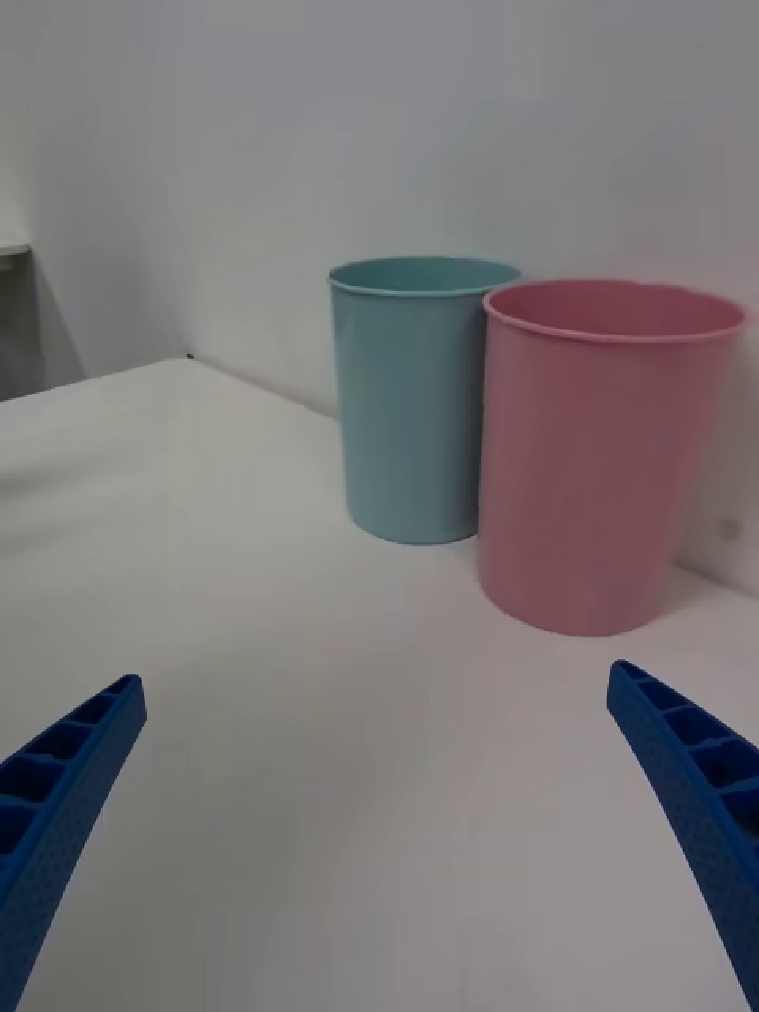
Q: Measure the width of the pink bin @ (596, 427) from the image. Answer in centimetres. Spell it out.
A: Fourteen centimetres
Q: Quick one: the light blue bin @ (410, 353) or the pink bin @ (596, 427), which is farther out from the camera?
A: The light blue bin
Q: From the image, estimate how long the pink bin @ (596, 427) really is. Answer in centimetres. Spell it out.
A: Twenty-six centimetres
